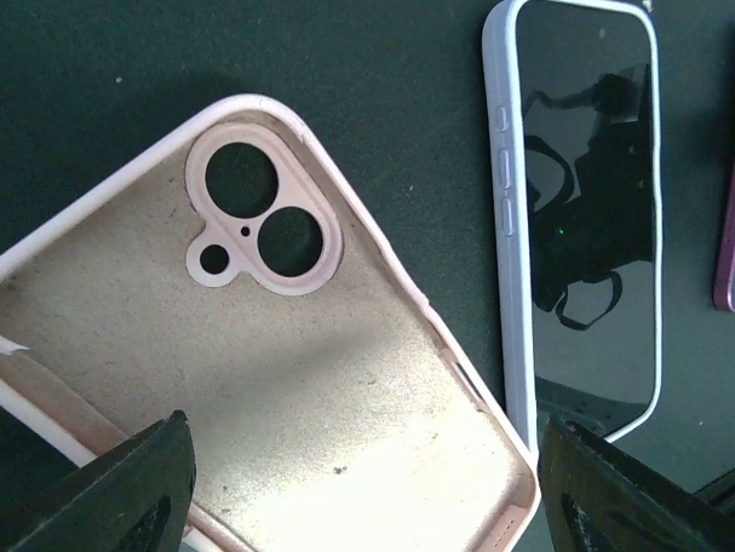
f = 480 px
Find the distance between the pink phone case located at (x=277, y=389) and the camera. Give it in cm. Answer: 11.4 centimetres
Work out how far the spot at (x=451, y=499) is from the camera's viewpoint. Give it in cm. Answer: 14.4 centimetres
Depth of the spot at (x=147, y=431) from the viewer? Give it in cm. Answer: 8.3 centimetres
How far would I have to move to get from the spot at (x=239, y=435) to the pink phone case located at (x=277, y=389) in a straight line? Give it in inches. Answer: 0.5 inches
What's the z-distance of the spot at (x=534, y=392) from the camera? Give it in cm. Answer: 15.0 centimetres
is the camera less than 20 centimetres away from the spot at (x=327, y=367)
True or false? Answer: true
